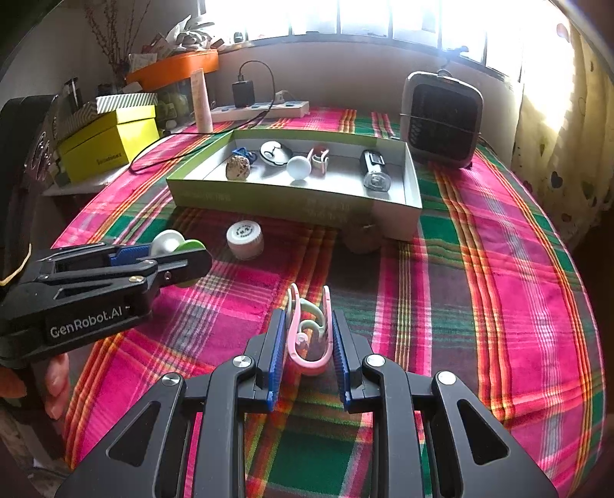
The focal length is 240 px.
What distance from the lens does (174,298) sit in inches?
6.07

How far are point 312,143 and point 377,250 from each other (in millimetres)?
185

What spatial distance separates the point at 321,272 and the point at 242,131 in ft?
0.821

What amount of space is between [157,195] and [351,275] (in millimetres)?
261

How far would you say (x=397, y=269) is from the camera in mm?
165

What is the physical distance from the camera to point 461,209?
0.214m

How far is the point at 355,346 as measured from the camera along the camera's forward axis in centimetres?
8.8

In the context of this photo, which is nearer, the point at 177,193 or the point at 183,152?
the point at 177,193

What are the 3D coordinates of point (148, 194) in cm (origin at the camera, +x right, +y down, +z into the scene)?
(-21.3, -8.5, 26.1)

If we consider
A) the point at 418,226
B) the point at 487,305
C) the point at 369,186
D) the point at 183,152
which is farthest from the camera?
the point at 183,152

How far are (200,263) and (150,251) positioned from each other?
4.2cm

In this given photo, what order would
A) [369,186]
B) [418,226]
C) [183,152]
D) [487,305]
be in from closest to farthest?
1. [487,305]
2. [418,226]
3. [369,186]
4. [183,152]

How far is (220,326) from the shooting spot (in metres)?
0.140

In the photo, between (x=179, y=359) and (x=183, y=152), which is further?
(x=183, y=152)

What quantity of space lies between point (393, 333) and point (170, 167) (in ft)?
1.237

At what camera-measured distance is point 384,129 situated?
39.2 cm

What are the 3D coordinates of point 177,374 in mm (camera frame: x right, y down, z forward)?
(-45, 42, 68)

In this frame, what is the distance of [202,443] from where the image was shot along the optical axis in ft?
0.136

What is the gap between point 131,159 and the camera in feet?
1.236

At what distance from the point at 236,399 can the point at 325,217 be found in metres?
0.154

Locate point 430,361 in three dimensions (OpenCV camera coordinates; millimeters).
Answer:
(75, 63, 118)

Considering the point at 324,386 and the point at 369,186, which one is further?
the point at 369,186

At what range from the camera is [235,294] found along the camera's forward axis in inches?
6.13
